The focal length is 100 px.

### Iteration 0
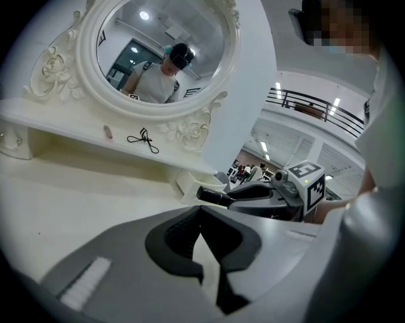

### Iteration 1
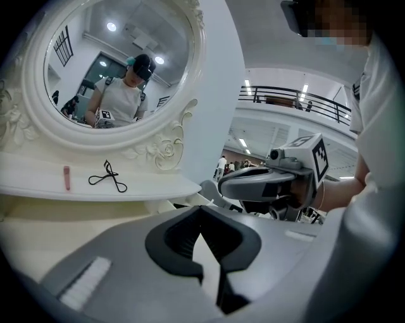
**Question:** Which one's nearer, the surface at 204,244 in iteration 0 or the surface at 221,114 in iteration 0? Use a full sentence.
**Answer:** Of the surface at 204,244 in iteration 0 and the surface at 221,114 in iteration 0, nearest the camera position is the surface at 204,244 in iteration 0.

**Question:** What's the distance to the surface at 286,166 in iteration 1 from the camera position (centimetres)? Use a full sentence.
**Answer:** The estimated depth of the surface at 286,166 in iteration 1 from the camera is 12.2cm.

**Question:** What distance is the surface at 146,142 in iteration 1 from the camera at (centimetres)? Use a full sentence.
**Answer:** From the look of it, the surface at 146,142 in iteration 1 is 26.4cm from the camera.

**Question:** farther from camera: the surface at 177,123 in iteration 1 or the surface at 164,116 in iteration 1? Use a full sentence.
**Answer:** Of the pair the surface at 177,123 in iteration 1 and the surface at 164,116 in iteration 1, the one farther out is the surface at 177,123 in iteration 1.

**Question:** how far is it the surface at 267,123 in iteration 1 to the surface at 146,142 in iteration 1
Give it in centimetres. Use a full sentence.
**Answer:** The distance from the surface at 267,123 in iteration 1 to the surface at 146,142 in iteration 1 is 313.3cm.

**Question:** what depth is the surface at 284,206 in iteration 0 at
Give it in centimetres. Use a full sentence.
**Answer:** The camera is separated from the surface at 284,206 in iteration 0 by 11.9cm.

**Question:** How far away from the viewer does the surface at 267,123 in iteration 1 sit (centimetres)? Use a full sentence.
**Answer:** The surface at 267,123 in iteration 1 has a depth from the camera of 235.4cm.

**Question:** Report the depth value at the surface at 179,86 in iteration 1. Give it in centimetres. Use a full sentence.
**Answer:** Relative to the camera, the surface at 179,86 in iteration 1 sits at a depth of 29.7cm.

